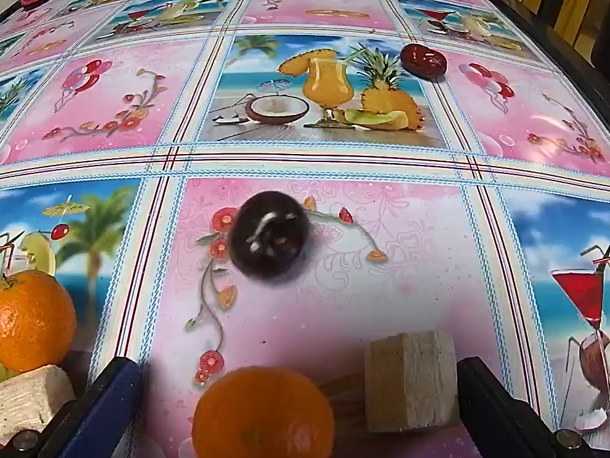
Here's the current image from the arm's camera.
Relative to the camera, is the orange located at (263, 428) closer or farther than the dark plum located at (269, 233)?
closer
Is the width of the dark plum located at (269, 233) too great for fingers that open to 0.01 meters? Return a boolean.
true
Picture-wise, does getting the orange located at (263, 428) to the dark plum located at (269, 233) require moving it down or up?
up
Seen in the photo, is the red date located at (423, 60) positioned left or right of the dark plum located at (269, 233)?
right
